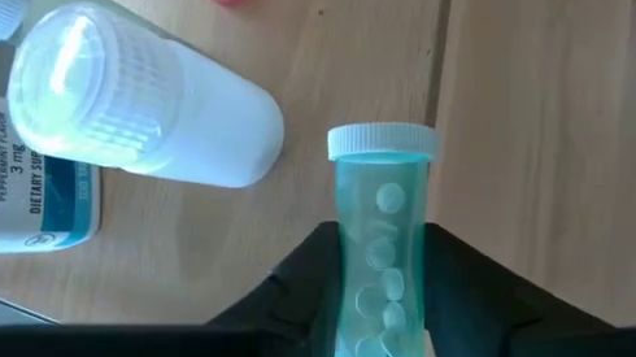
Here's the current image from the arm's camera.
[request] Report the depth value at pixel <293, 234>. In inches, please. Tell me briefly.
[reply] Roughly 4.9 inches from the viewpoint.
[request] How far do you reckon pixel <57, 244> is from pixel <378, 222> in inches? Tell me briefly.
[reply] roughly 4.8 inches
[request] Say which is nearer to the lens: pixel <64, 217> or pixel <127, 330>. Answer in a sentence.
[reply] Pretty sure it's pixel <127, 330>.
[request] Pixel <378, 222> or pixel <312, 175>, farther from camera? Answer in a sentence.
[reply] Pixel <312, 175> is deeper.
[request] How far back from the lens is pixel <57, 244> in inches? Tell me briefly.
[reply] About 6.0 inches from the camera.
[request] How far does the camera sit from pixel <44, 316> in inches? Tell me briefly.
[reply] About 6.7 inches from the camera.
